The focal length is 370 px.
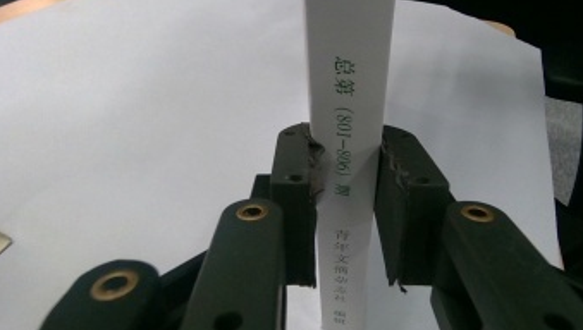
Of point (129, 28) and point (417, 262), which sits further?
point (129, 28)

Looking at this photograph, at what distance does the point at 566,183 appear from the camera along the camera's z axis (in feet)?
3.65

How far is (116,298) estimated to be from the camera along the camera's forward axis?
57 millimetres

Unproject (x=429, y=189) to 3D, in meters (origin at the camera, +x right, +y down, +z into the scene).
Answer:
(0.029, 0.005, 0.077)

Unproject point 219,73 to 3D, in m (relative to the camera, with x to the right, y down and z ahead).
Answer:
(-0.059, -0.077, 0.316)

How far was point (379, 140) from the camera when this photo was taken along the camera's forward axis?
0.10 m

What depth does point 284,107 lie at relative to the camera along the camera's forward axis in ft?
0.92

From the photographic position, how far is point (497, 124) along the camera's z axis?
10.40 inches

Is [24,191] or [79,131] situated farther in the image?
[79,131]

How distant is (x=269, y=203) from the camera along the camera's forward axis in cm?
7.8

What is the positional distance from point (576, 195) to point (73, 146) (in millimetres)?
497

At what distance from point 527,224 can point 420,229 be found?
0.16m

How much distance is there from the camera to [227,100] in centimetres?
28.6

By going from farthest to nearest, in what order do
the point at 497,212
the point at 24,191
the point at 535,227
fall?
the point at 24,191 → the point at 535,227 → the point at 497,212

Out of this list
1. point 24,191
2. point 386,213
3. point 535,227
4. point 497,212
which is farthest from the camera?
point 24,191

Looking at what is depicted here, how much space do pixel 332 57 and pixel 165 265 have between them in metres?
0.14

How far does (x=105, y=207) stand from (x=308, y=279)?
165 mm

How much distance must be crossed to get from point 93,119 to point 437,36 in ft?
1.05

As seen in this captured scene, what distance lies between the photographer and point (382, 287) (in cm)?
17.2

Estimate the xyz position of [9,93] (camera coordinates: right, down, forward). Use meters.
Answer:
(-0.214, -0.054, 0.298)

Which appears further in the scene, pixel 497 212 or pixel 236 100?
pixel 236 100

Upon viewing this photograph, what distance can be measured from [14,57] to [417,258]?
15.36 inches

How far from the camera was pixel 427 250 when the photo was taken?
81mm
